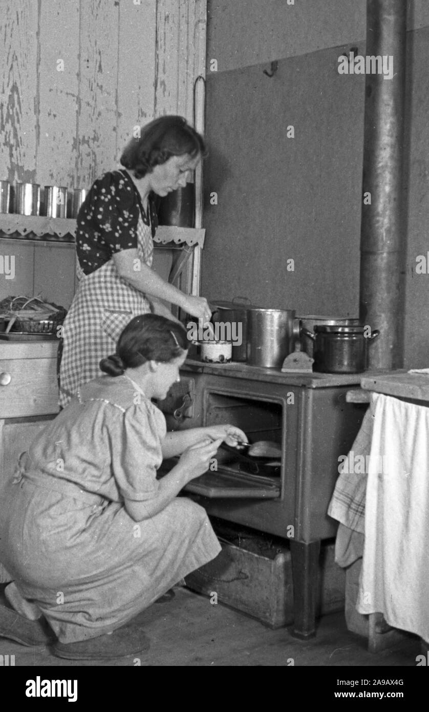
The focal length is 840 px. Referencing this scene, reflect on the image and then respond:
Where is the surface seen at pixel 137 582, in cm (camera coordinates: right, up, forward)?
(-23, -67, 246)

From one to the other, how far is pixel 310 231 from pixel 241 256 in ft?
1.41

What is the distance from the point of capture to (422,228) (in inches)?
121

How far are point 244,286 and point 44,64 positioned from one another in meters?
1.28

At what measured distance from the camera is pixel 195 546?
256 cm

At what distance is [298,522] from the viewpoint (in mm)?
2607

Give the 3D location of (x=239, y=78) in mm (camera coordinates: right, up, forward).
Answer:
(116, 1274, 3834)

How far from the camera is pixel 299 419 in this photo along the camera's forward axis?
2594 millimetres

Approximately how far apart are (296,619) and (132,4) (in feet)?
8.98

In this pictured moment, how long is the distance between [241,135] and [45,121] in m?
0.89

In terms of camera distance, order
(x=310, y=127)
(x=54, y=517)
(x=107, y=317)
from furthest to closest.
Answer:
(x=310, y=127)
(x=107, y=317)
(x=54, y=517)

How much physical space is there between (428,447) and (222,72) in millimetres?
2339

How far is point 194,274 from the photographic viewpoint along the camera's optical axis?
4016 mm

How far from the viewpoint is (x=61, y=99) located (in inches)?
141

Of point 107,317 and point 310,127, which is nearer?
point 107,317

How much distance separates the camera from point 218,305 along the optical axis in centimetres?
322

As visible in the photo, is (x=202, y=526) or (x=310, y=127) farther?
(x=310, y=127)

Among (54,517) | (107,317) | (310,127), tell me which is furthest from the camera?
(310,127)

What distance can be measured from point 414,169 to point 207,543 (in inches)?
61.7

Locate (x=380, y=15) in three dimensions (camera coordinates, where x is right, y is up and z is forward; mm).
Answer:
(569, 1170, 2869)

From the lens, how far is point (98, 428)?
237 cm

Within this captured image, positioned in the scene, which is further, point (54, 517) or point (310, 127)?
point (310, 127)

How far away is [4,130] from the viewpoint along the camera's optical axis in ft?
11.2
